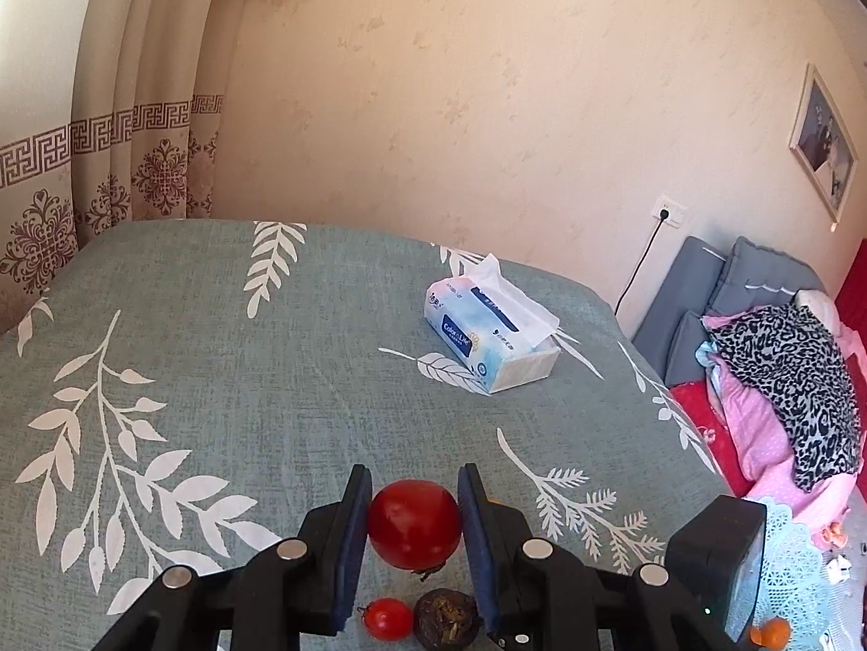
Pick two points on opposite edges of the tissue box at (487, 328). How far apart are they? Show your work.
True span ≈ 13.8 cm
Edges: (445, 279), (532, 380)
Span in the image = √((532 − 445)² + (380 − 279)²) = 133 px
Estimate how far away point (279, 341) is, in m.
0.334
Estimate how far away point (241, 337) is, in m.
0.322
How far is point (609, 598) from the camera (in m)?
0.064
